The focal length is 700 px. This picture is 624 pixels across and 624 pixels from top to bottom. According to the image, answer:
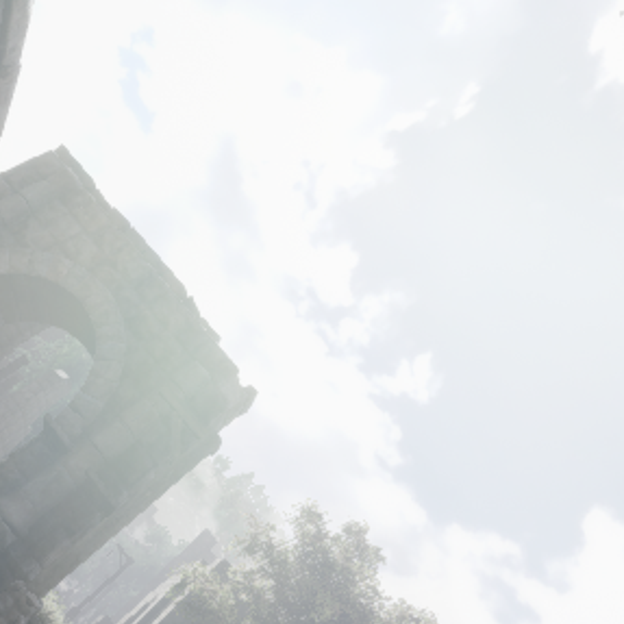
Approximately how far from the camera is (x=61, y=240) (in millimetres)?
16670

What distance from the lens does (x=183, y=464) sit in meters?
13.5

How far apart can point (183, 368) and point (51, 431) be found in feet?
8.95

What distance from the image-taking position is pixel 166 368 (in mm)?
16107

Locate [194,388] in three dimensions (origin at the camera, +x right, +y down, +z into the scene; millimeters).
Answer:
(-2394, 1418, 15945)

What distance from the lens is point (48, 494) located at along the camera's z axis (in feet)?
47.8

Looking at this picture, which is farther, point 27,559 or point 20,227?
point 20,227

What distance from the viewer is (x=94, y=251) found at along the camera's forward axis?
16.7m

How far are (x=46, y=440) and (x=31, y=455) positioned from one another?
14.0 inches

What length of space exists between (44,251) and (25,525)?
223 inches

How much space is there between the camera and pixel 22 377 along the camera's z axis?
54674mm

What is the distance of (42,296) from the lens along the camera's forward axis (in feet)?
56.1

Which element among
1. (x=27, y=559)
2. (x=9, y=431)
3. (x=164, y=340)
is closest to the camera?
(x=27, y=559)

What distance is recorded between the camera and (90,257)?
1667cm

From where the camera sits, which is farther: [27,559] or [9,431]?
[9,431]

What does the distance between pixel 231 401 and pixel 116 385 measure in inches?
97.1

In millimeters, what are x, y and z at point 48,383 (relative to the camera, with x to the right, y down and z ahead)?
(-12713, 2978, 37892)

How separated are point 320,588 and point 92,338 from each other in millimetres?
9919

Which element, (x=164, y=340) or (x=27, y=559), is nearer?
(x=27, y=559)

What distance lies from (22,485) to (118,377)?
2522mm

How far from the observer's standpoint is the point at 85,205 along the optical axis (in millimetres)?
17089

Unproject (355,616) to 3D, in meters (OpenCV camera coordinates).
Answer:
(1.43, 8.25, 21.42)

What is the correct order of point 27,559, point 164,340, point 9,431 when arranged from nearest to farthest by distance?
1. point 27,559
2. point 164,340
3. point 9,431
